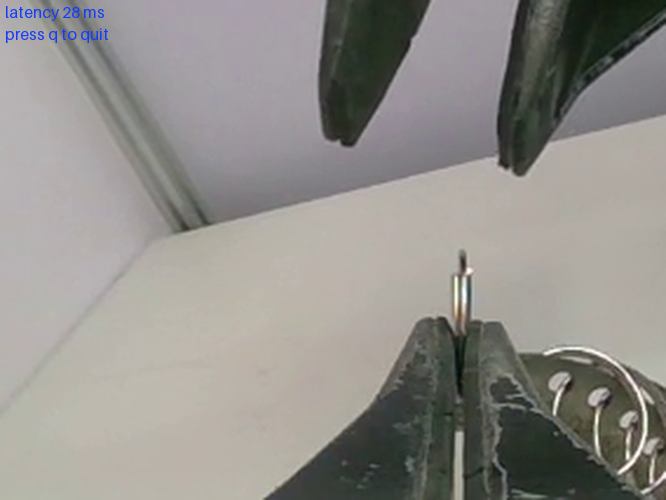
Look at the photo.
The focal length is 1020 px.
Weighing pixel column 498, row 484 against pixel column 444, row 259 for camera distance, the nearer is pixel column 498, row 484.
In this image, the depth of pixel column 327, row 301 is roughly 29.2 inches.
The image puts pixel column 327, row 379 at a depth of 25.8 inches.
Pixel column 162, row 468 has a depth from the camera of 25.9 inches.
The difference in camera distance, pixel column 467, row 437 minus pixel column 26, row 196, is -31.3 inches.
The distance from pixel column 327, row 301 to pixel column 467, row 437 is 25.2 inches.
